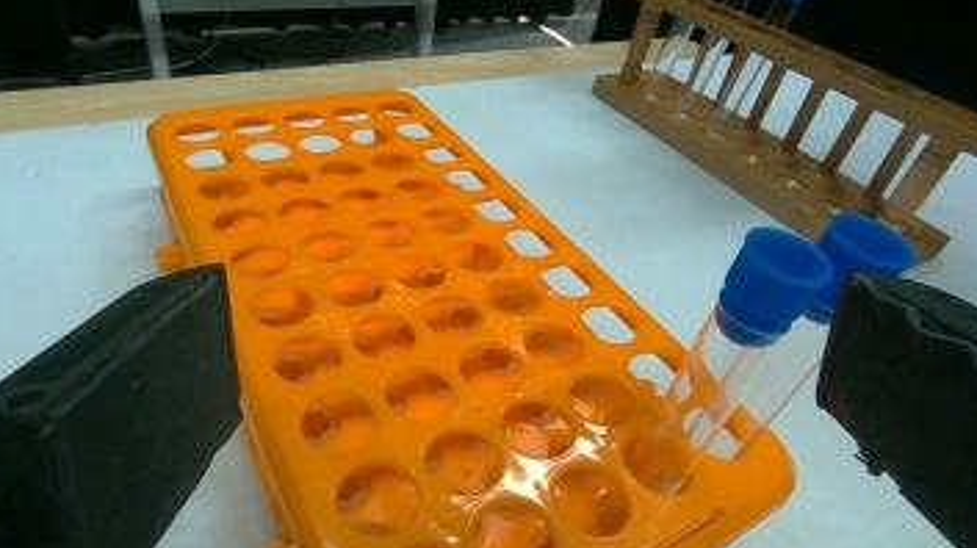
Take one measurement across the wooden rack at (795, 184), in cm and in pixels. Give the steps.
Real size ≈ 9.1 cm
Edges: (757, 203), (824, 48)
Size in the image = √((824 - 757)² + (203 - 48)²) = 169 px
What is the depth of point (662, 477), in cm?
14.8
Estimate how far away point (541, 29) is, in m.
2.618
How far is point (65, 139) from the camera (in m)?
0.317
